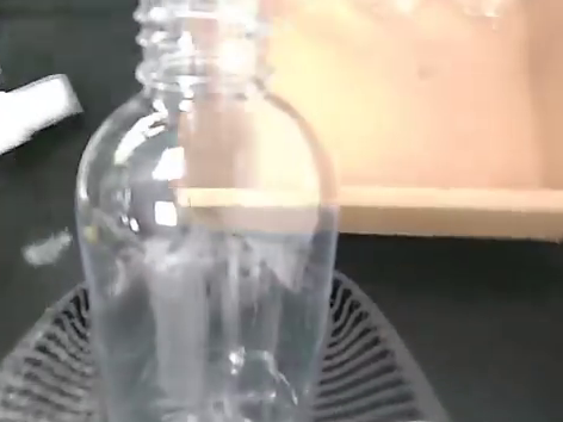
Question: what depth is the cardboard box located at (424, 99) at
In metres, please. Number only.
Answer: 0.240

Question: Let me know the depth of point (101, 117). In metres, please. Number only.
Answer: 0.223

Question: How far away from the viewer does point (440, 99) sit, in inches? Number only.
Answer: 9.5

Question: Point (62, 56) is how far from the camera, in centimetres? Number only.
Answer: 22.8

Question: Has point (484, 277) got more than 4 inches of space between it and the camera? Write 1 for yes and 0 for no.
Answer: 1

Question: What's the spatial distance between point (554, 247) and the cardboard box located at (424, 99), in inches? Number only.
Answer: 3.2

